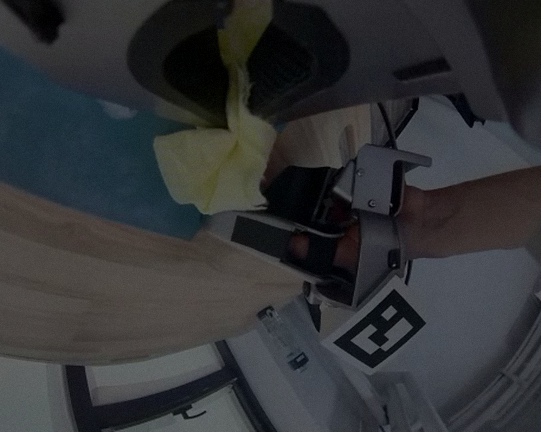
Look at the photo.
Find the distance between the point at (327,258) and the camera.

12.1 cm from the camera.

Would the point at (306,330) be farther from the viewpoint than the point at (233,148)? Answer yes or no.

Yes.

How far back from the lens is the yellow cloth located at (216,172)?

10.5 cm or so.

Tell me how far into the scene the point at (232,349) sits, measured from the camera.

The point at (232,349) sits about 100.9 cm away.

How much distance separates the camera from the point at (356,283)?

The camera is 9.8 cm from the point at (356,283).

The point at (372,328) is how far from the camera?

Close to 10.0 cm.

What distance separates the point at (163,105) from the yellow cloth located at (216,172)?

Estimated: 4.9 cm.

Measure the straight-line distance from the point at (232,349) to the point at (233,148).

roughly 131.9 cm

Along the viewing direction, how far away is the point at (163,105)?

That's 6.3 cm.

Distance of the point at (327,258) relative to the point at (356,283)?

Somewhere around 2.7 cm.

